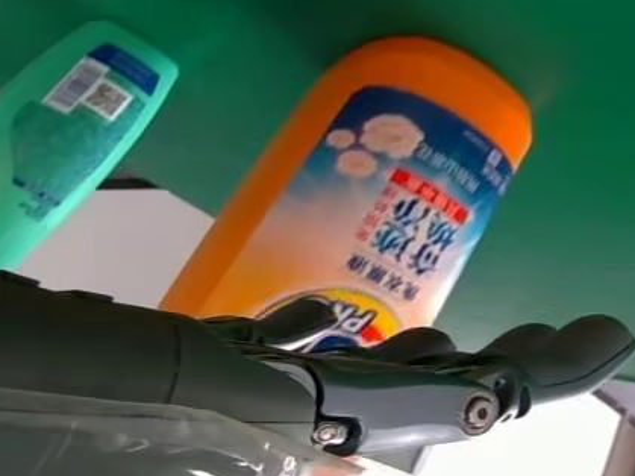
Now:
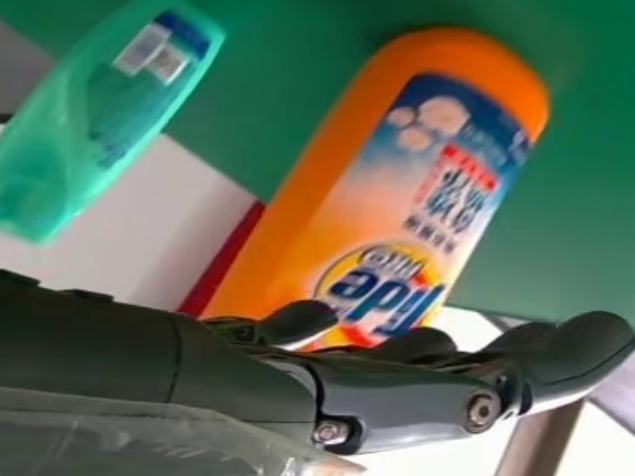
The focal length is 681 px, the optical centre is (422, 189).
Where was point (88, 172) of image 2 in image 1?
[16, 223]
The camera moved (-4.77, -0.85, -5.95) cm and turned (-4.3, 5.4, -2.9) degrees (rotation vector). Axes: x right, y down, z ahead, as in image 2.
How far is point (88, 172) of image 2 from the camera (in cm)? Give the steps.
Match in image 1: (16, 223)
Lens distortion: small
With the camera's turn undone = (16, 223) rotated by (4.3, -5.4, 2.9) degrees = (-77, 149)
Shift in x = -77 - 88 = -165 px
Pixels from centre = -77 - 422 = -499 px
Depth = (focal length × move right - pixels from centre × move ahead) / shift = (681 × (-4.77) - (-499) × (-5.95)) / (-165) = (-3248.37 - 2969.05) / (-165) = -6217.42 / (-165) = 37.7 cm
